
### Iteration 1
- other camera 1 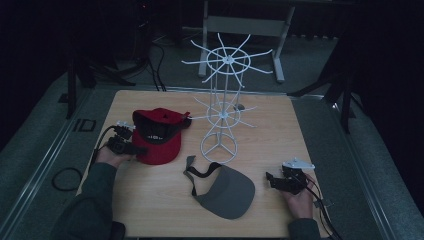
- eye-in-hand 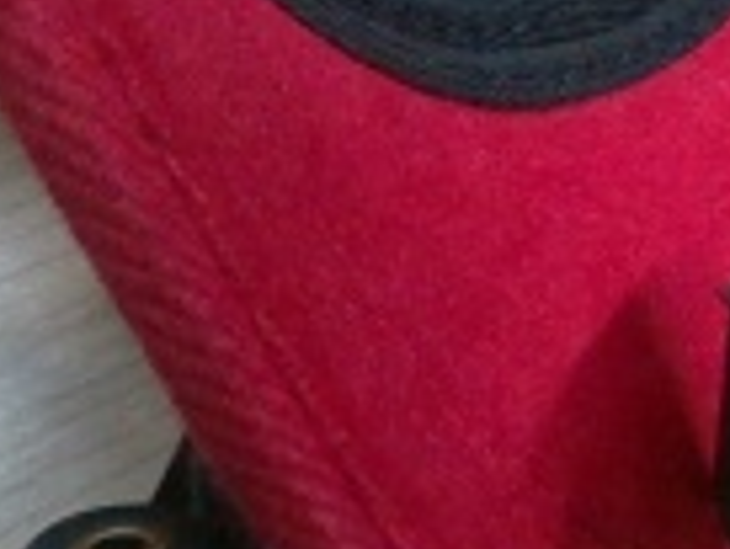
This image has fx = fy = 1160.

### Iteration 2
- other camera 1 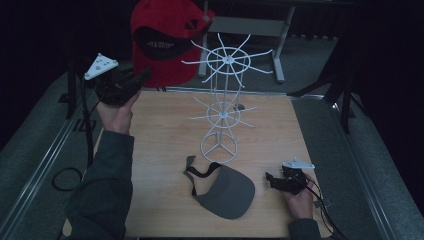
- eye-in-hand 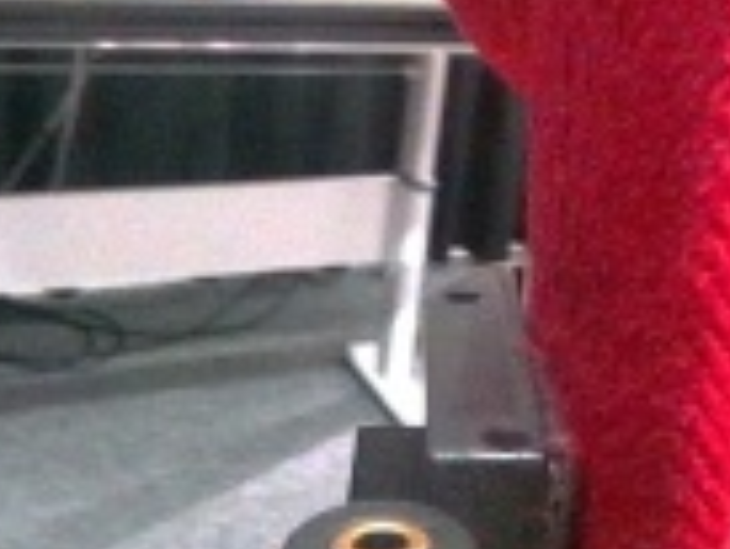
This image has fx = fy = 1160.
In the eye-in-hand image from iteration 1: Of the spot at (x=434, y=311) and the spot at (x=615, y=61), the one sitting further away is the spot at (x=615, y=61).
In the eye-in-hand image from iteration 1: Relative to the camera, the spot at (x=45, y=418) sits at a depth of 12cm.
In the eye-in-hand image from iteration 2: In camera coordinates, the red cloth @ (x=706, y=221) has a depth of 7cm.
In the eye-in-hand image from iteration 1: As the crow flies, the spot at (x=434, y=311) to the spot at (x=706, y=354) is 4cm.
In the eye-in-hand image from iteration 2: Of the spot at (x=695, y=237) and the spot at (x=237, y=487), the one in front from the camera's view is the spot at (x=695, y=237).
